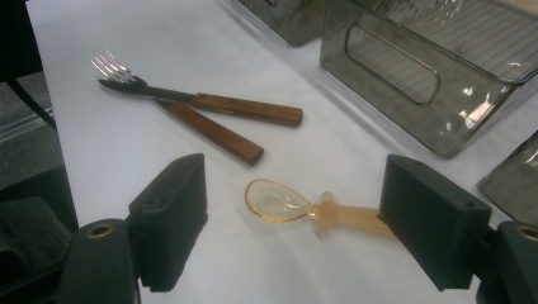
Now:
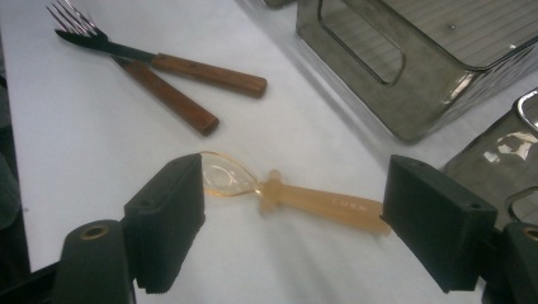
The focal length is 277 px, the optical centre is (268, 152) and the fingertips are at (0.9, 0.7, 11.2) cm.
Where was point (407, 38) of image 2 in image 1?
[438, 60]
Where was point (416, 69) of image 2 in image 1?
[450, 87]
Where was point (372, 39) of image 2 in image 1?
[390, 66]
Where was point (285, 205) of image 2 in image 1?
[341, 225]
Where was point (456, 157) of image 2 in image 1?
[497, 168]
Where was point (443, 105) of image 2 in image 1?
[479, 119]
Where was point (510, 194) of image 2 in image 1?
out of view
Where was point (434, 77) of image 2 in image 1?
[469, 94]
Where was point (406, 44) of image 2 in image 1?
[437, 66]
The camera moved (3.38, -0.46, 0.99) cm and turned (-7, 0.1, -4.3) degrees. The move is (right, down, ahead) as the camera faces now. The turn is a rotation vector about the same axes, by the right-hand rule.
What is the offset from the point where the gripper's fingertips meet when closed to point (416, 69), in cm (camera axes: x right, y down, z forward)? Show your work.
Match in image 1: (450, 87)
Lens distortion: small
Without the rotation = (450, 87) rotated by (7, -0.1, 4.3) degrees = (461, 65)
Parallax in x = 461 - 416 = 45 px
Pixels from centre = 461 - 268 = 193 px
Depth = (focal length * move right - pixels from centre * move ahead) / parallax = (277 * 3.38 - 193 * 0.99) / 45 = (936.26 - 191.07) / 45 = 745.19 / 45 = 16.6 cm
Right of the camera ≈ 9.0 cm
Down from the camera ≈ -5.1 cm
From the fingertips = (right, down, depth) - fingertips = (9.0, -5.1, 16.6) - (0.9, 0.7, 11.2) = (8.1, -5.8, 5.4) cm
If I closed now, would that point be between the fingertips? no
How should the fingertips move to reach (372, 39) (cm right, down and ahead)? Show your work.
Match in image 1: (390, 66)
Lens distortion: small
Without the rotation = (390, 66) rotated by (7, -0.1, 4.3) degrees = (403, 37)
Parallax in x = 403 - 372 = 31 px
Pixels from centre = 403 - 268 = 135 px
Depth = (focal length * move right - pixels from centre * move ahead) / parallax = (277 * 3.38 - 135 * 0.99) / 31 = (936.26 - 133.65) / 31 = 802.61 / 31 = 25.9 cm
Right of the camera = (x - centre x) * depth / focal length = (372 - 268) * 25.9 / 277 = 9.7 cm
Down from the camera = (y - centre y) * depth / focal length = (39 - 152) * 25.9 / 277 = -10.6 cm
From the fingertips = (right, down, depth) - fingertips = (9.7, -10.6, 25.9) - (0.9, 0.7, 11.2) = (8.8, -11.3, 14.7) cm
If I closed now, would that point be between the fingertips? no
